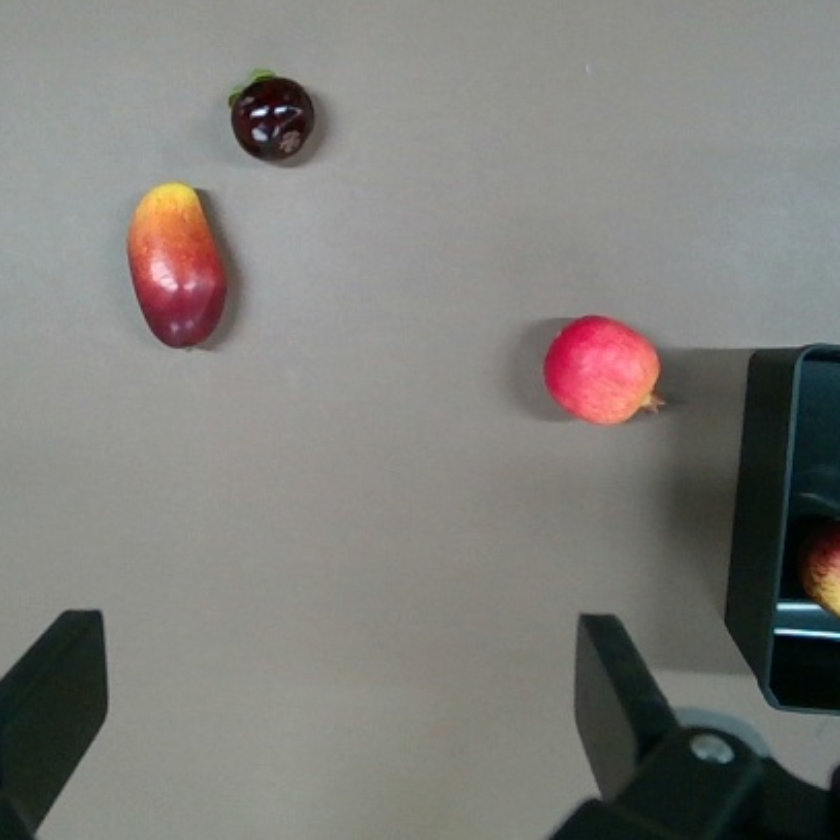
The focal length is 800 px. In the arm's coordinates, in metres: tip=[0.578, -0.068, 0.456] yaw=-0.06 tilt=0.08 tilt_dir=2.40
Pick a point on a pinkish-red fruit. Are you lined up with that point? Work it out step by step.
Pinkish-red fruit: at (601, 366)
Where the gripper would land: (417, 412)
Gap right in the image ≈ 0.128 m
Gap up in the image ≈ 0.037 m
Image right, in the arm's axes = (cos(yaw), sin(yaw)) = (cos(-0.06), sin(-0.06)) = (0.998, -0.060)
Image up, in the arm's axes = (-sin(yaw), cos(yaw)) = (0.060, 0.998)
Move = gap right * image right + gap up * image up = 0.128 * (0.998, -0.060) + 0.037 * (0.060, 0.998) = (0.130, 0.029) m
Goal = tip + move = (0.578, -0.068) + (0.130, 0.029) = (0.708, -0.039) m
Length of the move = sqrt(0.130^2 + 0.029^2) = 0.133 m
Lined up (within 0.02 m)? 0.133 >= 0.02, so no
